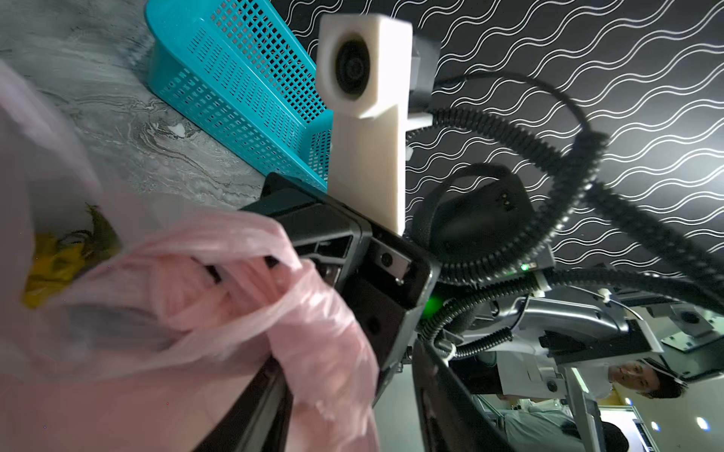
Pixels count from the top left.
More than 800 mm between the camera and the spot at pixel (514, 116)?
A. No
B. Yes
A
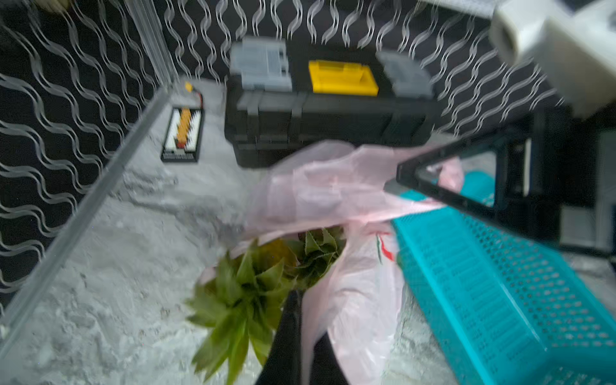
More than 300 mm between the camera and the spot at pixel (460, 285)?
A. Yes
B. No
A
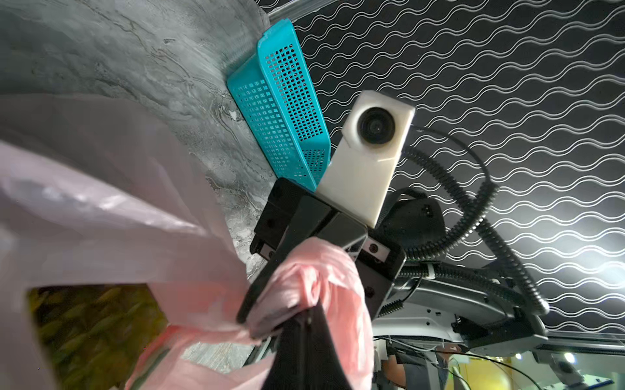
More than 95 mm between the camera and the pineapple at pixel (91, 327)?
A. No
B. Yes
B
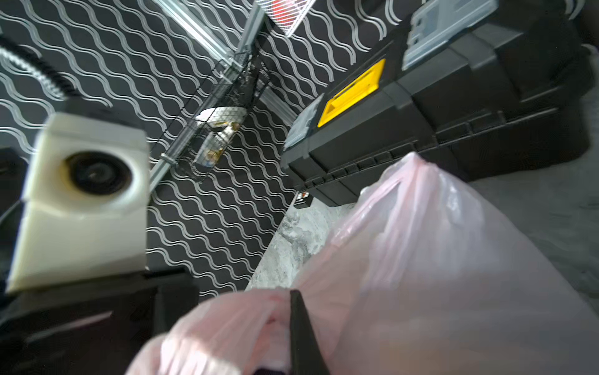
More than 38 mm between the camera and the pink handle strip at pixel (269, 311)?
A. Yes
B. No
A
